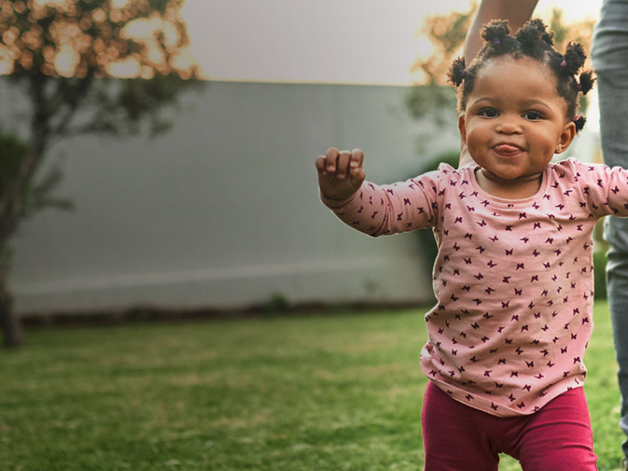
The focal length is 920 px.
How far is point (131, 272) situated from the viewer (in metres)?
10.8

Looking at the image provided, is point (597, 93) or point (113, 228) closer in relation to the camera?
point (597, 93)

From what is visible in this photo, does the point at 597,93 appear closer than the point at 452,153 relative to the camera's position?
Yes

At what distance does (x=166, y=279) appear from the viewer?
1095 centimetres

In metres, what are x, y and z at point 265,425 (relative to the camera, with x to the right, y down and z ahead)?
(-0.19, 0.75, 3.61)

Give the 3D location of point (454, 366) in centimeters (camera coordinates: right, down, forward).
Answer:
(25, 23, 161)

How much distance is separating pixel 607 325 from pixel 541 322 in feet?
21.4

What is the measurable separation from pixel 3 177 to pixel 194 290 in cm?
283

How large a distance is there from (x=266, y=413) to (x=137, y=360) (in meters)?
2.65

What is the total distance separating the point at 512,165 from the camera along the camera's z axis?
5.18 ft

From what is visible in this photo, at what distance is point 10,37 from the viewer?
719 cm

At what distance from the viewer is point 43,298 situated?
405 inches

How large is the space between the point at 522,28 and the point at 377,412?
244 centimetres

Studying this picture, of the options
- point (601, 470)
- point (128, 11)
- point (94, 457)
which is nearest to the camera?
point (601, 470)

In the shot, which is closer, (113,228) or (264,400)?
(264,400)

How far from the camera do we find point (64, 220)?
10.4 meters

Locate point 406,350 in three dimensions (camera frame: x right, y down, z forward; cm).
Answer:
(66, 82, 653)

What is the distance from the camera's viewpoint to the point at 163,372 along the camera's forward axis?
222 inches

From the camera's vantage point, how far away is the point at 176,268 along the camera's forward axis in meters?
11.0

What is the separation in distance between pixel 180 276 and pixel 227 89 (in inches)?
92.3

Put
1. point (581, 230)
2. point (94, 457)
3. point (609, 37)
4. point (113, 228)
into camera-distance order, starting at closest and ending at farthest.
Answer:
point (581, 230) < point (609, 37) < point (94, 457) < point (113, 228)

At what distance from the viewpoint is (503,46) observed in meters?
1.62

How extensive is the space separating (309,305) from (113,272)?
2445 millimetres
